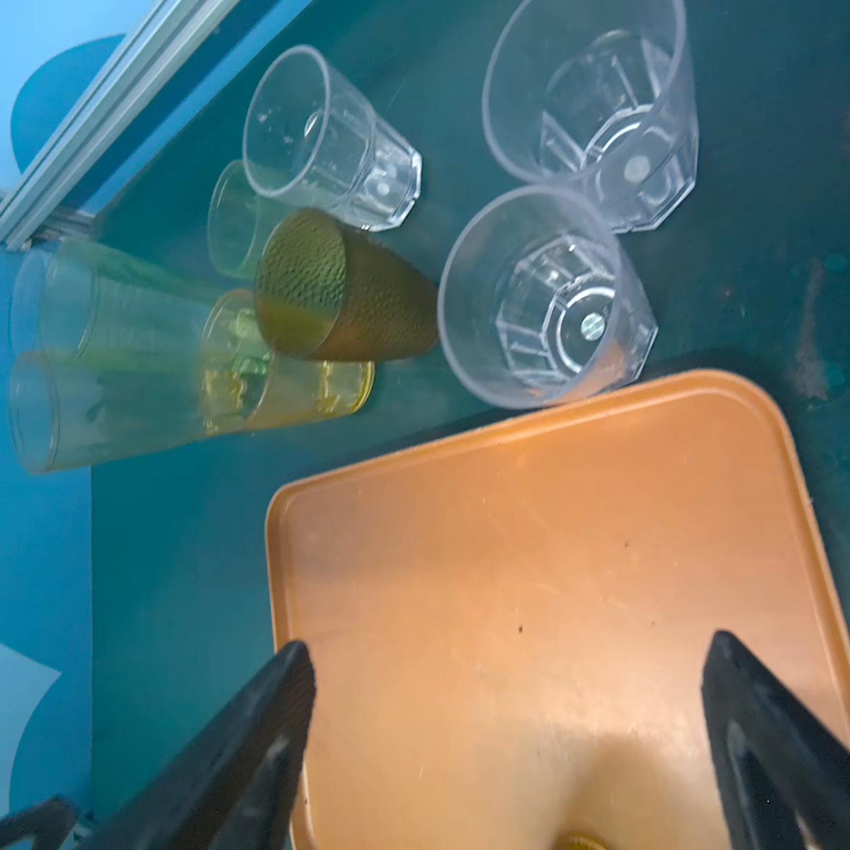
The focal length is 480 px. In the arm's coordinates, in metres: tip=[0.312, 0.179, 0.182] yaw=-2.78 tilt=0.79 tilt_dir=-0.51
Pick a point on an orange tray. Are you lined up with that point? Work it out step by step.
Orange tray: pixel (513, 574)
Where the gripper would land if lowered straight down: (678, 532)
Offset right in the image: about -0.094 m
Offset up in the image: about -0.030 m
Image right, in the arm's axes = (cos(yaw), sin(yaw)) = (cos(-2.78), sin(-2.78)) = (-0.935, -0.354)
Image up, in the arm's axes = (-sin(yaw), cos(yaw)) = (0.354, -0.935)
Move = offset right * image right + offset up * image up = -0.094 * (-0.935, -0.354) + (-0.030) * (0.354, -0.935) = (0.077, 0.061) m
Goal = tip + move = (0.312, 0.179) + (0.077, 0.061) = (0.389, 0.240) m
Length of the move = sqrt(0.077^2 + 0.061^2) = 0.098 m
Lined up (within 0.02 m)? 0.098 >= 0.02, so no
